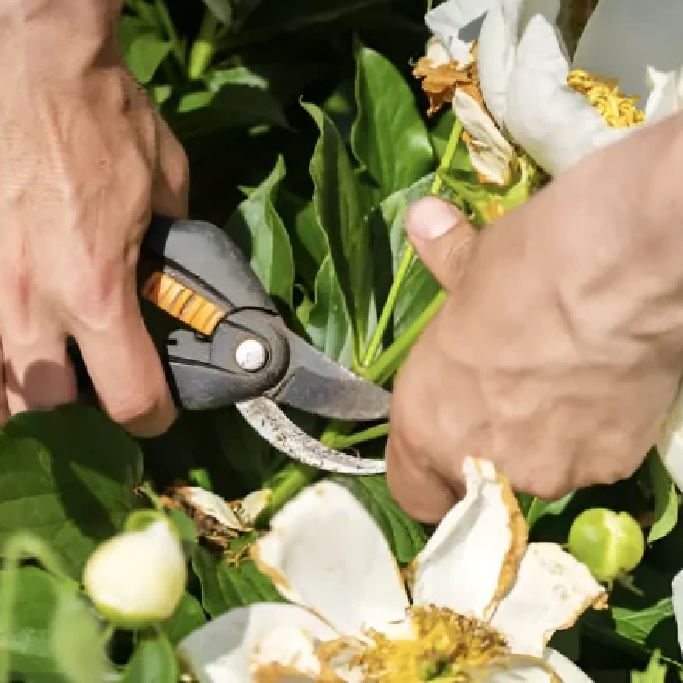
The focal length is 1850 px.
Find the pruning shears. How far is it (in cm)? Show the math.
Location: (244, 346)
Edge pixels: (142, 260), (384, 468)
Size in pixels = √((384 - 142)² + (468 - 260)²) = 319 px
True size ≈ 10.7 cm
Depth = focal length × true size / size in pixels = 1850 × 10.7 / 319 = 62.1 cm
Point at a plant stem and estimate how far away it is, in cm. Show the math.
Location: (410, 255)
Edge pixels: (367, 364), (457, 118)
Size in pixels = √((457 - 367)² + (364 - 118)²) = 262 px
True size ≈ 9.1 cm
Depth = focal length × true size / size in pixels = 1850 × 9.1 / 262 = 64.3 cm
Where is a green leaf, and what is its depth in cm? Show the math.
Location: (343, 222)
Edge pixels: (318, 107), (359, 353)
Size in pixels = √((359 - 318)² + (353 - 107)²) = 249 px
True size ≈ 8.9 cm
Depth = focal length × true size / size in pixels = 1850 × 8.9 / 249 = 66.1 cm
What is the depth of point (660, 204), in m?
0.49
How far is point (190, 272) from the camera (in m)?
0.61
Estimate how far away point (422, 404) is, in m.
0.58
